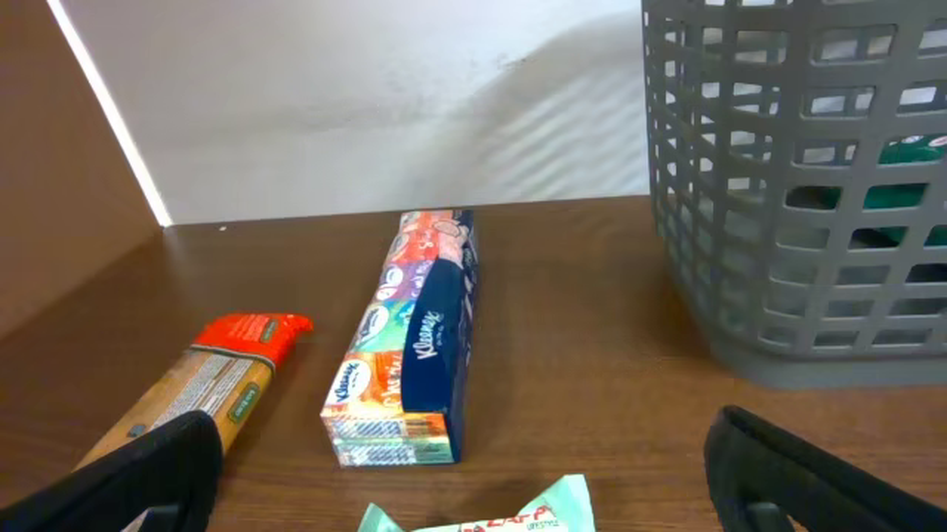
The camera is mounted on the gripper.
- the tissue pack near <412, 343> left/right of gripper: left
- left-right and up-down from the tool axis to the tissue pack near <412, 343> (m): 0.04 to the left and 0.10 down
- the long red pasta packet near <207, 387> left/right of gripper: left
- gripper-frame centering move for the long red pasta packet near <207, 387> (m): 0.18 to the left and 0.15 down
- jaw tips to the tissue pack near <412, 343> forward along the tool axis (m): 0.18
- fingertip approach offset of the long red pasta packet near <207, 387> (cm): 19
